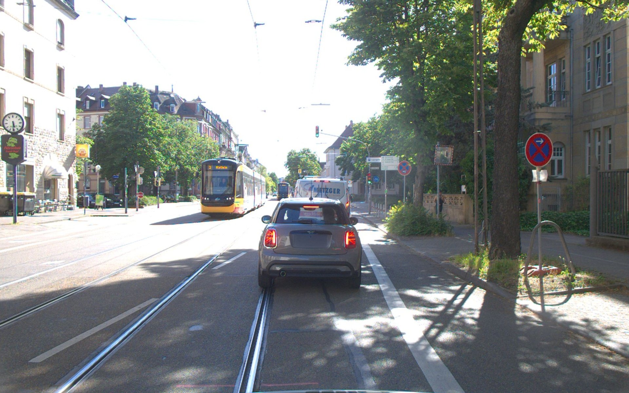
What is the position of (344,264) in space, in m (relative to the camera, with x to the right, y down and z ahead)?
(0.38, 1.05, 8.21)

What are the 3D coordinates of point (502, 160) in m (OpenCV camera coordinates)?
(3.86, -0.67, 11.19)

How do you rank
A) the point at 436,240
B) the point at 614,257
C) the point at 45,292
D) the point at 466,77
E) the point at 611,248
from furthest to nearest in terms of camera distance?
the point at 466,77
the point at 436,240
the point at 611,248
the point at 614,257
the point at 45,292

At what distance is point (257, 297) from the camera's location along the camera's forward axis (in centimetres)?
787

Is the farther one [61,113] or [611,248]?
[61,113]

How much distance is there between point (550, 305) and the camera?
787cm

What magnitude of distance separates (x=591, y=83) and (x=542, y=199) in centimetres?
585

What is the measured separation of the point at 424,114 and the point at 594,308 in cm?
1413

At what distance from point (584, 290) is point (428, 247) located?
7.64m

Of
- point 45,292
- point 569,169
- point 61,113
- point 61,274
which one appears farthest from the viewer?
point 61,113

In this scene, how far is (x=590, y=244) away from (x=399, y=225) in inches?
284

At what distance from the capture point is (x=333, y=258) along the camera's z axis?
323 inches

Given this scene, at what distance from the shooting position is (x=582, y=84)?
86.4ft

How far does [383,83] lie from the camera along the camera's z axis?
74.7 ft

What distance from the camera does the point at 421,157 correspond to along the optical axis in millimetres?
20993

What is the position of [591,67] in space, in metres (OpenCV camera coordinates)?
(13.11, -5.77, 25.49)

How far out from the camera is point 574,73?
27.1m

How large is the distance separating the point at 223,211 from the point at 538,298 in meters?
24.4

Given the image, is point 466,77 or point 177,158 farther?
point 177,158

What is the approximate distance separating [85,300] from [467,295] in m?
5.83

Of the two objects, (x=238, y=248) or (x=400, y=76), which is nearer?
(x=238, y=248)

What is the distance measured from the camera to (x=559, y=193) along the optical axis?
2473 cm

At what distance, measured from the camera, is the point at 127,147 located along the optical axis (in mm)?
60434
